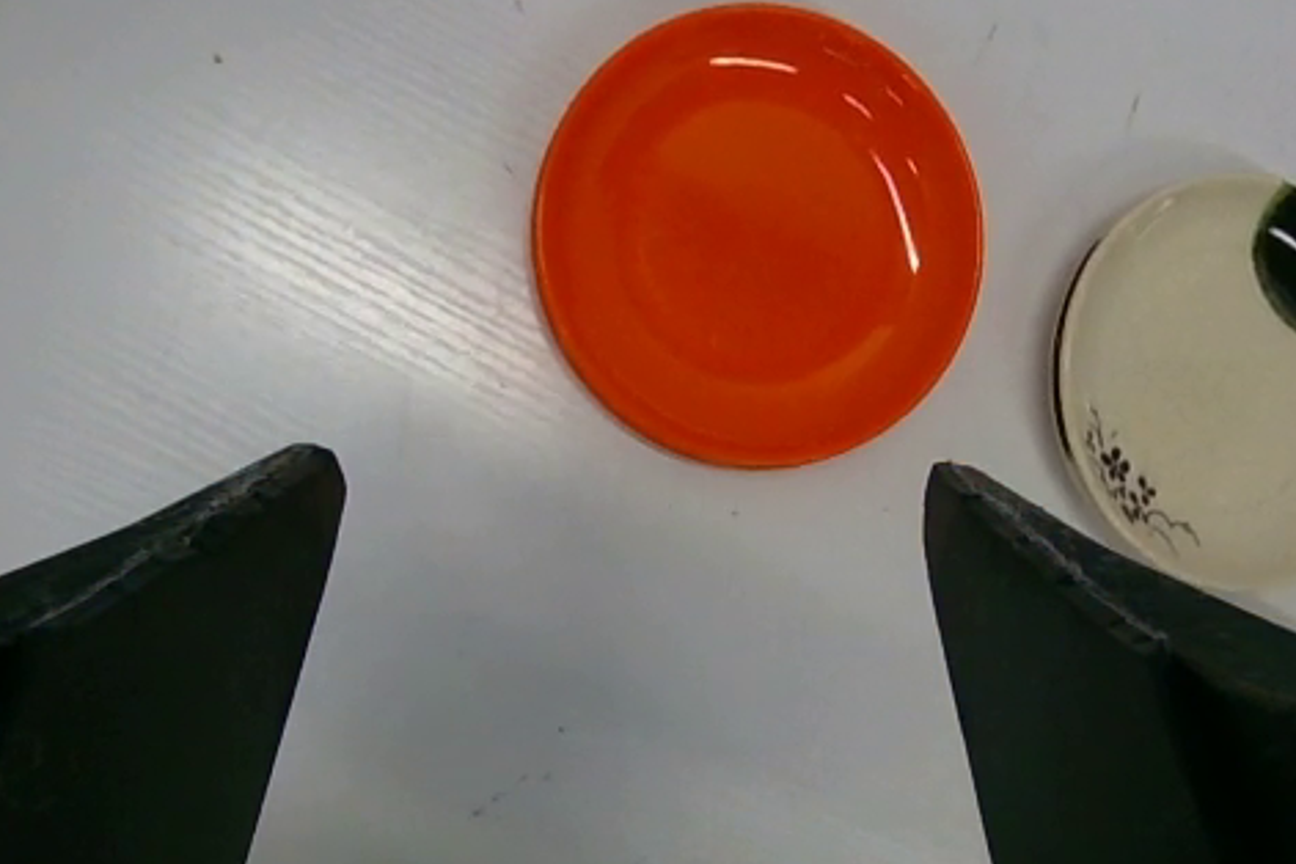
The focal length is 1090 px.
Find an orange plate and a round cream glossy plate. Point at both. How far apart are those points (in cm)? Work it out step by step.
Orange plate: at (763, 246), depth ≈ 36.5 cm
Round cream glossy plate: at (1234, 342), depth ≈ 40.4 cm
Gap across the image ≈ 18.3 cm
Depth gap = 40.4 − 36.5 = 3.9 cm
Total distance = √(gap across the image² + depth gap²) = √(18.3² + 3.9²) = 18.7 cm
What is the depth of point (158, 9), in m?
0.335
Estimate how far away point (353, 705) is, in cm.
33.7
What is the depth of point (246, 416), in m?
0.334
